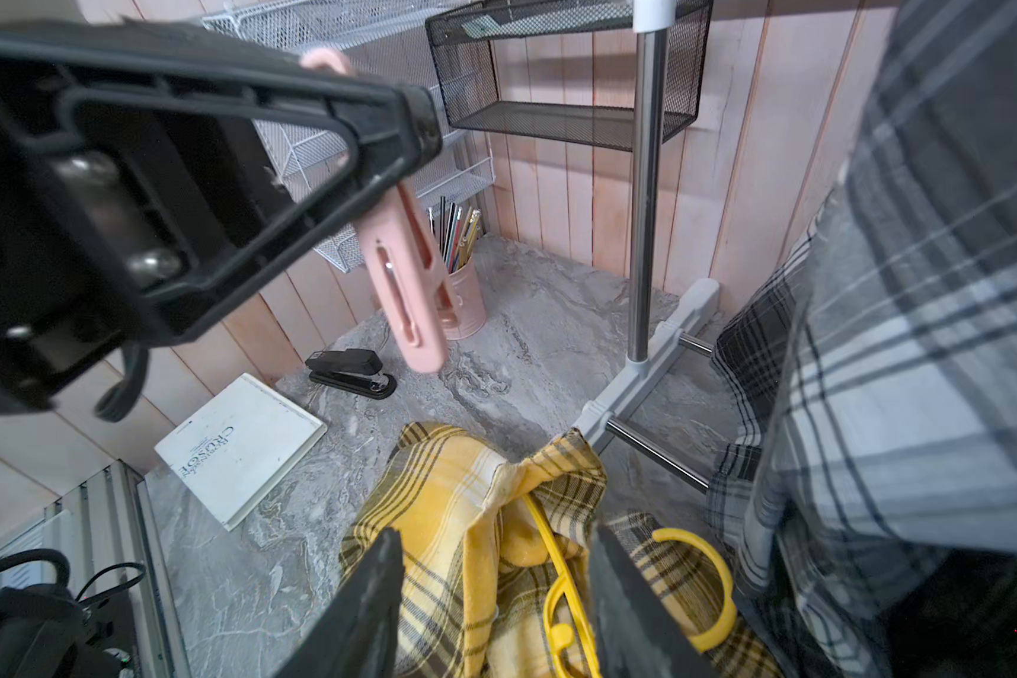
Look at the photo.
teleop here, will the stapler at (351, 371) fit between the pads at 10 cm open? yes
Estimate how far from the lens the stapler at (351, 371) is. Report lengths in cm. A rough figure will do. The depth is 59 cm.
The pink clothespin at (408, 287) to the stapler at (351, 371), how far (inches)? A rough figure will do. Around 21 in.
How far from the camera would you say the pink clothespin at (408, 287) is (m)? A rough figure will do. Maybe 0.11 m.
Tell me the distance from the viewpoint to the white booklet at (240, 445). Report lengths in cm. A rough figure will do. 55 cm, roughly.
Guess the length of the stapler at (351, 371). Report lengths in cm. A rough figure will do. Roughly 15 cm.
